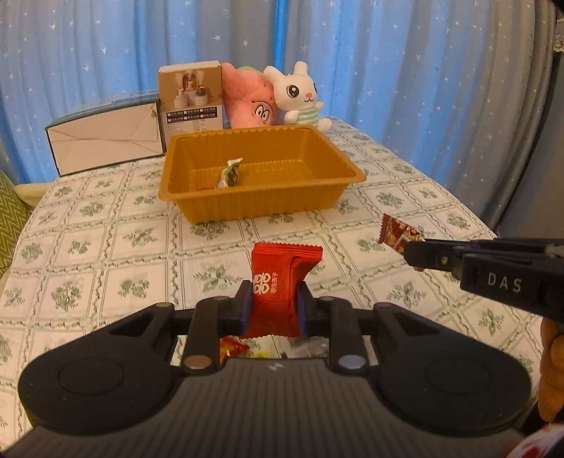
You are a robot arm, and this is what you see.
* **further back: the red packet at pixel (282, 282) or the table at pixel (105, 247):** table
* **depth margin point (216, 178) over the tray at pixel (261, 208) (centimeters):** 9.1
* **3D dist the tray at pixel (261, 208) to the red packet at pixel (282, 282) (centimeters):** 22.6
* **the table at pixel (105, 247) → point (146, 361) length (centimeters):** 33.0
* **far object point (127, 91) vs point (268, 296):** point (127, 91)
* **farther from camera (point (146, 361) vs point (310, 221)):** point (310, 221)
* **point (158, 329) z-depth (centimeters):** 7.4
